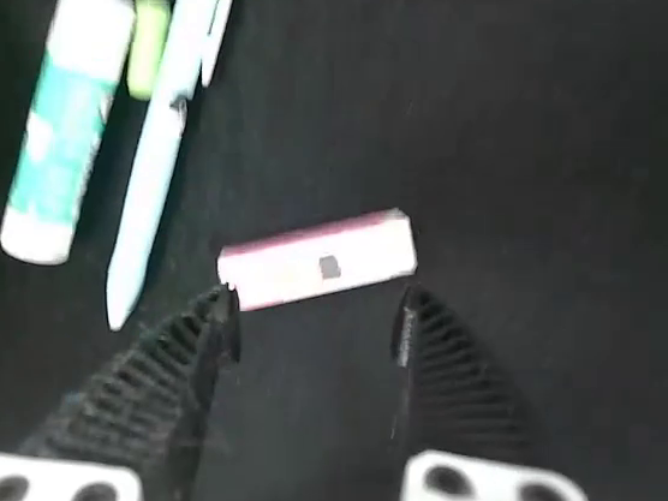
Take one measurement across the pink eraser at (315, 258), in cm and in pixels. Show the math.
Real size ~ 2.0 cm
Endpoints: (309, 230), (324, 295)
Size in pixels = sqrt((324 - 309)**2 + (295 - 230)**2) = 67 px
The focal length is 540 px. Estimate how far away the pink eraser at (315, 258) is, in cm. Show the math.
Distance = focal length * real size / size in pixels = 540 * 2.0 / 67 = 16.1 cm
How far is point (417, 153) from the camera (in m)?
0.168
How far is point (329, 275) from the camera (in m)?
0.158
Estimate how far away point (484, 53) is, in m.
0.162
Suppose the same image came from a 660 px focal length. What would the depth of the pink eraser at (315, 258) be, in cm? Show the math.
Distance = focal length * real size / size in pixels = 660 * 2.0 / 67 = 19.7 cm
